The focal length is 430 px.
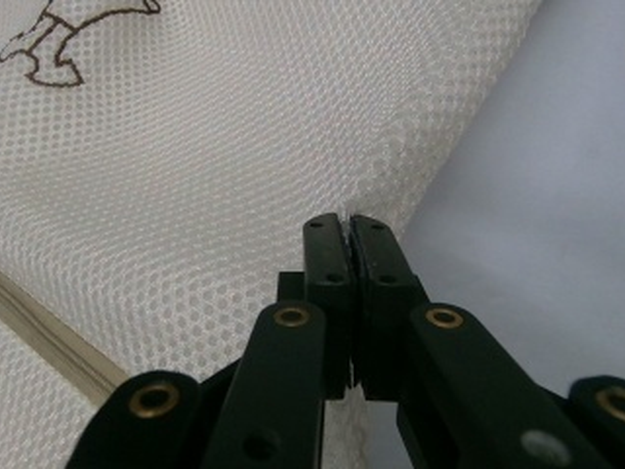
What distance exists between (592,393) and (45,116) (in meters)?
0.222

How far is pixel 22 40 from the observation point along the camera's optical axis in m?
0.212

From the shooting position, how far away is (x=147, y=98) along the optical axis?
19.1 centimetres

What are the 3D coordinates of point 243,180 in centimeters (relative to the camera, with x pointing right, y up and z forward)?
(-2.7, 2.1, 16.3)

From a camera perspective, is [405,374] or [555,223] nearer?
[405,374]

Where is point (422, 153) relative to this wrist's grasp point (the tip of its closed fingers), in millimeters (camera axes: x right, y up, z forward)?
(24, 29, 6)

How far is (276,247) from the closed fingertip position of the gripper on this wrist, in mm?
31

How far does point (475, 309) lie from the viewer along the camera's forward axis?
0.429 ft

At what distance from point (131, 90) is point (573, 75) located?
0.601 feet

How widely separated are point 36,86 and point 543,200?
0.728ft

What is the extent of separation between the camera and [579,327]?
4.86 inches

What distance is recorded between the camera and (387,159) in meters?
0.115

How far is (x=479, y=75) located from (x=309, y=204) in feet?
0.213

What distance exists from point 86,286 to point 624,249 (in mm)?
173

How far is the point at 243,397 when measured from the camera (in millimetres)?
55

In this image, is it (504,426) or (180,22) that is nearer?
(504,426)

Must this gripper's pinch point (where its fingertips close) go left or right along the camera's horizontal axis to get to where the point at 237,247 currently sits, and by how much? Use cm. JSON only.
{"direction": "left", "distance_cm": 3.2}

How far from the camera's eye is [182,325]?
0.123 m

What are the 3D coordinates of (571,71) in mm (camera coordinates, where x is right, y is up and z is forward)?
(96, 61, 158)

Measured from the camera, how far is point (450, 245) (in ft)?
0.461

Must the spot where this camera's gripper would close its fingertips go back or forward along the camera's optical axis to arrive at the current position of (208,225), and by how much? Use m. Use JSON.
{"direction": "forward", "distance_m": 0.041}

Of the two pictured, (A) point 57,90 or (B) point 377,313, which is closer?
(B) point 377,313

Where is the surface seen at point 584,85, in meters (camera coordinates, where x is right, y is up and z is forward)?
(0.099, 0.054, 0.154)

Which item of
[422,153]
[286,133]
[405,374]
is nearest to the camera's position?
[405,374]

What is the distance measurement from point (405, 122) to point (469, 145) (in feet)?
0.157

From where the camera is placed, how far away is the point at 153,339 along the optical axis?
12.5cm

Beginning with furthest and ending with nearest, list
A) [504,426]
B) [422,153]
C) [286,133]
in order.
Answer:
[286,133], [422,153], [504,426]
